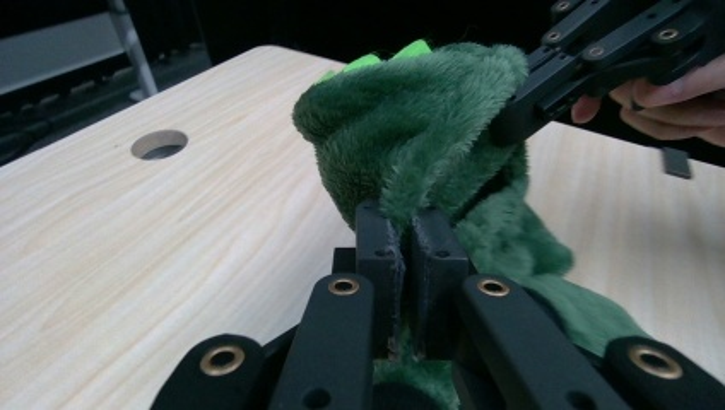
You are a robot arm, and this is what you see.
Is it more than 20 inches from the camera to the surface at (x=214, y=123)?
No.
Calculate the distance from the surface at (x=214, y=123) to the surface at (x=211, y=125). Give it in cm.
Around 0.4 centimeters, point to point.
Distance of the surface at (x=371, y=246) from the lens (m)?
Maybe 0.082 meters.
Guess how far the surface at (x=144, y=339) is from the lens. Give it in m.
It's 0.211 meters away.
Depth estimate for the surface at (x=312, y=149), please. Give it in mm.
Estimated at 350 millimeters.
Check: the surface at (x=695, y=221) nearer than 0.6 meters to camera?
Yes.
